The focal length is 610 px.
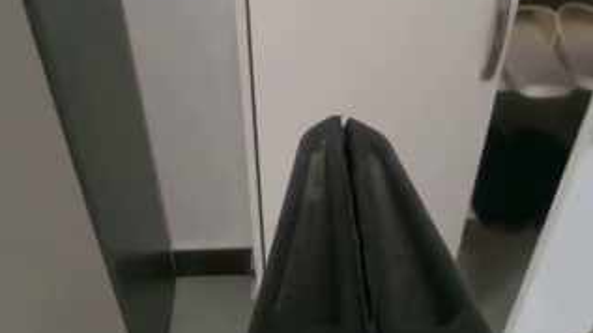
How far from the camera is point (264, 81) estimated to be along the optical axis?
52.3cm

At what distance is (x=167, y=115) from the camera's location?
829mm

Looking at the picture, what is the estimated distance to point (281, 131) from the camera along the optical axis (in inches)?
22.05

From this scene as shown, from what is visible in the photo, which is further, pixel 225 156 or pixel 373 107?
pixel 225 156

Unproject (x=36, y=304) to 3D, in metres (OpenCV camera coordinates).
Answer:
(-0.296, 0.156, 0.709)

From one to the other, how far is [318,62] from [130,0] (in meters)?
0.319

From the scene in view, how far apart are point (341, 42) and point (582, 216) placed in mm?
281

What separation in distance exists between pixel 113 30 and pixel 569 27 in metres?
0.484

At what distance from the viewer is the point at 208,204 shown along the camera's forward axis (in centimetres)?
94.2

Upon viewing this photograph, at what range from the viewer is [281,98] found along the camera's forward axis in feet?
1.759

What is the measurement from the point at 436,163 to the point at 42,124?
0.360 m

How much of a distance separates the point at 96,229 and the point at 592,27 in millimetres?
548

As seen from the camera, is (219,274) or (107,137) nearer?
(107,137)

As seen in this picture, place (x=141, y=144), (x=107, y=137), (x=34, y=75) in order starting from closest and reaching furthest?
(x=34, y=75), (x=107, y=137), (x=141, y=144)

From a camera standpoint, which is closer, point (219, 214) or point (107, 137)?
point (107, 137)

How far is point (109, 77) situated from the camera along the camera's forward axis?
26.00 inches

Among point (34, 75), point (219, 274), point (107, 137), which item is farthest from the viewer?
point (219, 274)

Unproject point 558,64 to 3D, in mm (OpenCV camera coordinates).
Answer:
(257, -101, 616)

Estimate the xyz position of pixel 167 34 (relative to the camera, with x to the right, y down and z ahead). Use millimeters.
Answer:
(-157, -160, 756)

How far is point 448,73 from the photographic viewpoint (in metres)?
0.530

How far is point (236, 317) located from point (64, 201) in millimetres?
436

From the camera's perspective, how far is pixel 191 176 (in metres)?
0.902

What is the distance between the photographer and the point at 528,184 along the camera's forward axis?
2.409 feet
